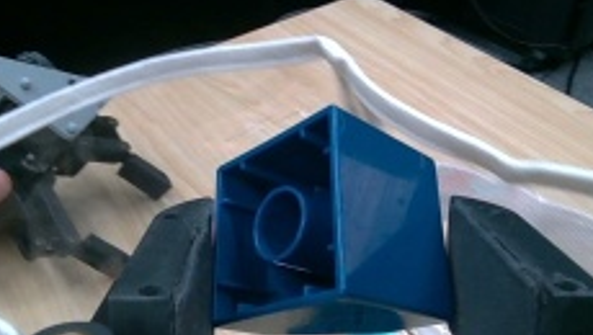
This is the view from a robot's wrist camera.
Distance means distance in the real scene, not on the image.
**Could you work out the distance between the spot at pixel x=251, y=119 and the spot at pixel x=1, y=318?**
26.7 cm

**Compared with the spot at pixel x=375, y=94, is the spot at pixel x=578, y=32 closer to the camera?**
no

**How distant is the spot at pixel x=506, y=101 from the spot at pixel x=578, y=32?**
124.6 cm

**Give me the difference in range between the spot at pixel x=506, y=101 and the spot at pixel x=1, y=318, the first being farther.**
17.5 cm

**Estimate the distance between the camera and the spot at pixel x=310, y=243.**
8.8 cm

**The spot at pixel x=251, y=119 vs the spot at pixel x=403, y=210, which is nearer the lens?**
the spot at pixel x=403, y=210

